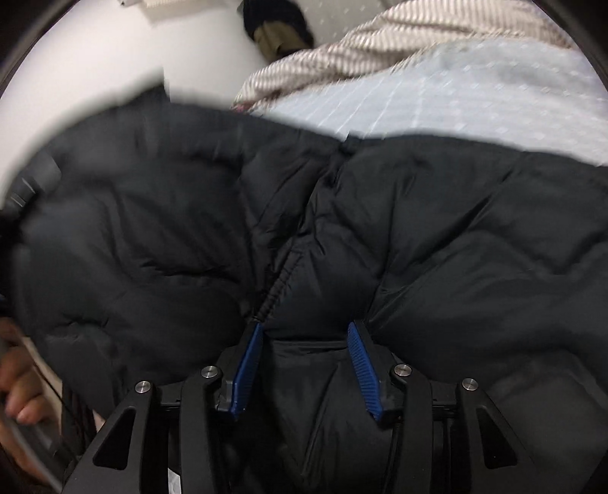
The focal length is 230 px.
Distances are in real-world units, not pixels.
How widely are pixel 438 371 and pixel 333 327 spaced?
0.066 metres

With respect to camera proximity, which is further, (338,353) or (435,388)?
(338,353)

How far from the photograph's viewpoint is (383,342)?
12.2cm

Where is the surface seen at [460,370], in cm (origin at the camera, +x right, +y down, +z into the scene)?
(7.7, 5.3, 9.0)

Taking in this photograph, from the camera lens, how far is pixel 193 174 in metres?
0.154

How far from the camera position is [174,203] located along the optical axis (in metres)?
0.141

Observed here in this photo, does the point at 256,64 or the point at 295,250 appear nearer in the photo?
the point at 295,250

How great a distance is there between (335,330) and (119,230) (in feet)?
0.526

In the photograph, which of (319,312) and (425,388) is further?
(319,312)

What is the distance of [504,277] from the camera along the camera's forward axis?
0.326 ft

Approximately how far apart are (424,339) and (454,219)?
0.080 m

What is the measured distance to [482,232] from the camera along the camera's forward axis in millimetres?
122

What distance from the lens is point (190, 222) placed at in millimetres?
143

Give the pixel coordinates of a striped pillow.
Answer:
(342, 57)

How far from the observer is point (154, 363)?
0.102 metres

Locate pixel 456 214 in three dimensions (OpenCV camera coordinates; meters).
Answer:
(0.100, -0.033, 0.132)

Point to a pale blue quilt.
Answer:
(475, 95)

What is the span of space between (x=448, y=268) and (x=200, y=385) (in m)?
0.138

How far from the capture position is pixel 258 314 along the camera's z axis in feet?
0.488

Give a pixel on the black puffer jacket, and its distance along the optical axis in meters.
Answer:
[190,228], 0.142 meters
